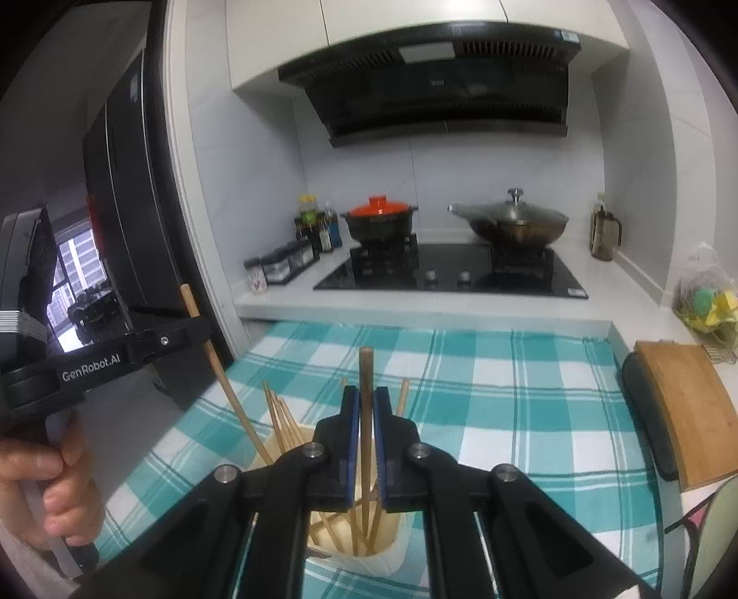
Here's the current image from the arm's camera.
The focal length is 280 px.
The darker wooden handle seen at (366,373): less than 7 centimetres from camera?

nope

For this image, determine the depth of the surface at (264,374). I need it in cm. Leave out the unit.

58.1

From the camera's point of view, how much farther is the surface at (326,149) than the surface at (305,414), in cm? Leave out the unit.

56.7

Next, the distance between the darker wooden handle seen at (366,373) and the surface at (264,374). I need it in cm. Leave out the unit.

51.1

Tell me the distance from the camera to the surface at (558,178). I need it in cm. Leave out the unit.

76.7

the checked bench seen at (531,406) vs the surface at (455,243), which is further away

surface at (455,243)

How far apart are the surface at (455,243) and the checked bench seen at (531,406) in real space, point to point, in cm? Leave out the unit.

73.4

